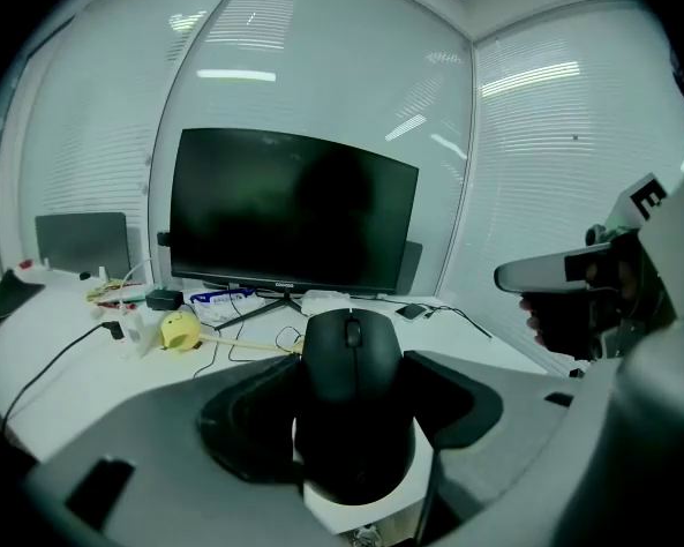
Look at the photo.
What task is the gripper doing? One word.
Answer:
Grasping
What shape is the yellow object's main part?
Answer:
It is roundish, like a ball.
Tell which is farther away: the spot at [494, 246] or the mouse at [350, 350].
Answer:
the spot at [494, 246]
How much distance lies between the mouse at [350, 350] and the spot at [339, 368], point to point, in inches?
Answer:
about 0.5 inches
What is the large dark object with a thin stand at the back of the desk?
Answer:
It is a computer monitor.
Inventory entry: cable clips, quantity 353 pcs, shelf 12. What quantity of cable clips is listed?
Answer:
353 pcs
